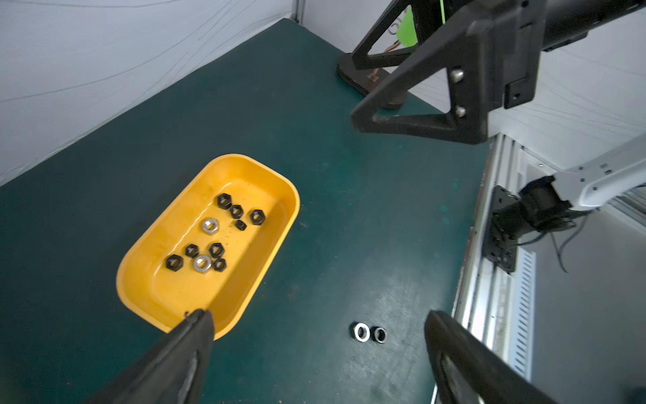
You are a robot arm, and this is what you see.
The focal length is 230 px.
> Is the spot at (92,206) further away from the camera than the spot at (259,44)?
Nope.
> Which is nearer to the camera, would you say: the spot at (478,368) or the spot at (282,341)?
The spot at (478,368).
> What's the distance to the spot at (216,218) from the camera position, in cm? No need to be exact.
39 cm.
> Let me know the depth of the spot at (373,219). In cm, please. No need to be exact.
46 cm.
> How far back from the lens is the spot at (109,230), in cm? No need to be exact.
35 cm.
> how far apart the spot at (109,230) and the spot at (478,368)
In cm, please. No need to be exact.
47 cm.
